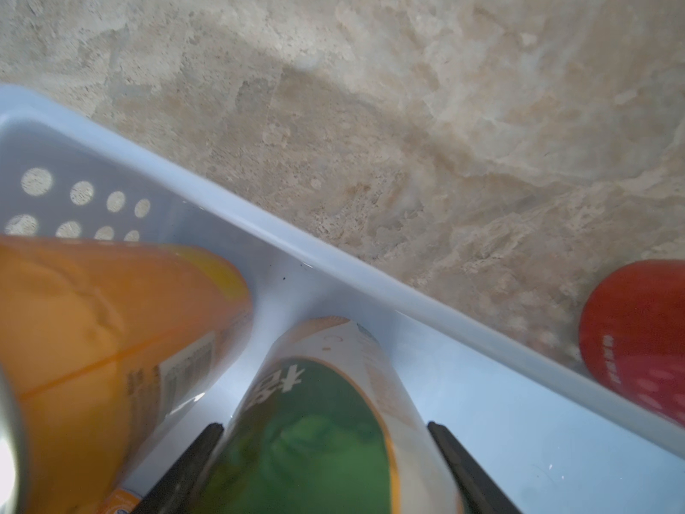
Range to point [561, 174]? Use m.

Somewhere near 0.157 metres.

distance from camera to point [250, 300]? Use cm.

Looks like 14.7 centimetres.

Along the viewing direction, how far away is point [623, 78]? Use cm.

I'd say 15.6 centimetres.

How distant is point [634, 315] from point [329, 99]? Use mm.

Around 168 millimetres.

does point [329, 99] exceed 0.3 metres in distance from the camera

No.

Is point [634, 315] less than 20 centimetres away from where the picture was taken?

Yes.

